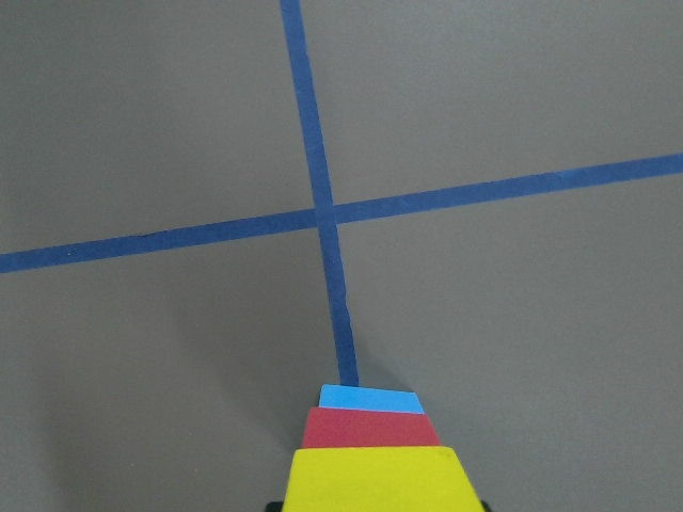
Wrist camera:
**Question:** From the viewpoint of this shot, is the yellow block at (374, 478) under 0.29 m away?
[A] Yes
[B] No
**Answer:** A

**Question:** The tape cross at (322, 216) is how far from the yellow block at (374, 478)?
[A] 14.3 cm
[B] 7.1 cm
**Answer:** A

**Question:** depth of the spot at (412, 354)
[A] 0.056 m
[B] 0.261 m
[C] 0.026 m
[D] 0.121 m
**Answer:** B

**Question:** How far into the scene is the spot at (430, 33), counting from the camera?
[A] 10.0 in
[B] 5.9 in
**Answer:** A

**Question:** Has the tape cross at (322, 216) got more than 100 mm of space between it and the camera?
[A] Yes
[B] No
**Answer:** A

